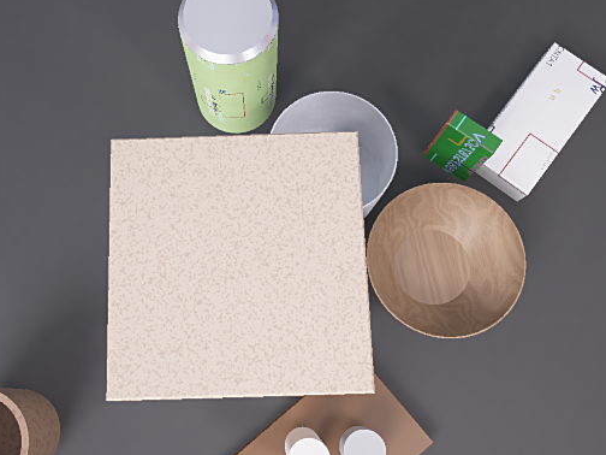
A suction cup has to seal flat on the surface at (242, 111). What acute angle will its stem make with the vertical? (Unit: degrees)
90
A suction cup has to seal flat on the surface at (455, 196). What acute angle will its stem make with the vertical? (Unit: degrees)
59
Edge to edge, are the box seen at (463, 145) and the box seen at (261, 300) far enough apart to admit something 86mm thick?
Yes
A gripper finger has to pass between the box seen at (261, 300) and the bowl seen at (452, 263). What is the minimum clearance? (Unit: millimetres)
39
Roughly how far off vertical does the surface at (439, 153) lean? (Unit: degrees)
0
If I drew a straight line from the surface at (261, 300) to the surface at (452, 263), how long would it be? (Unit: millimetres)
299
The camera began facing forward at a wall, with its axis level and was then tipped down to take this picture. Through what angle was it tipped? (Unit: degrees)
76
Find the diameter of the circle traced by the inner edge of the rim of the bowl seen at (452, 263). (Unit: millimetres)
114
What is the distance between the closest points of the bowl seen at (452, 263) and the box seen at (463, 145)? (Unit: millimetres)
20
